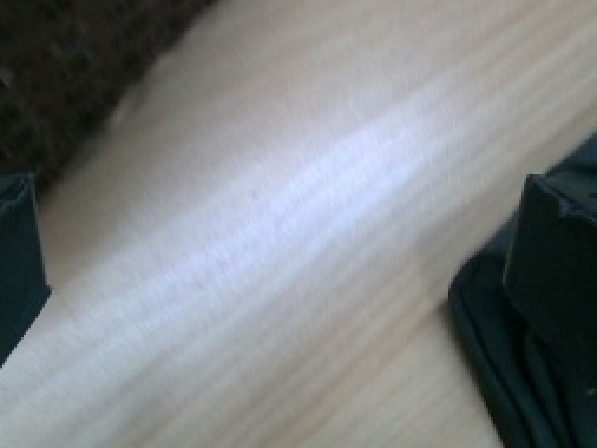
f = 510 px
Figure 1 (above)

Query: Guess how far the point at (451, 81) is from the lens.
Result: 22.2 cm
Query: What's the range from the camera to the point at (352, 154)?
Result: 20.2 cm
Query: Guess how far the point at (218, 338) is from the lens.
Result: 16.8 cm
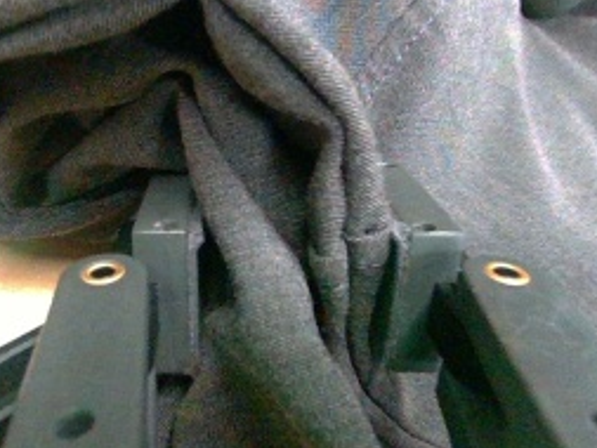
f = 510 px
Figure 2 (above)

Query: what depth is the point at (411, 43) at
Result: 11.1 cm
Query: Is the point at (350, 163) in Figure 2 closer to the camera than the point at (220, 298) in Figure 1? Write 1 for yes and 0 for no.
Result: 1
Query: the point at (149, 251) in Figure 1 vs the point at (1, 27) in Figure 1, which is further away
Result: The point at (149, 251) in Figure 1
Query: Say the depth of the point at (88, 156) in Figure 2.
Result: 8.8 cm
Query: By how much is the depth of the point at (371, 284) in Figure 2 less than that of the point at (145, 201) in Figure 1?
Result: 9.8 cm
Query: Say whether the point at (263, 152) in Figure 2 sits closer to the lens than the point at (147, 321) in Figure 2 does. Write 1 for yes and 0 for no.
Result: 0
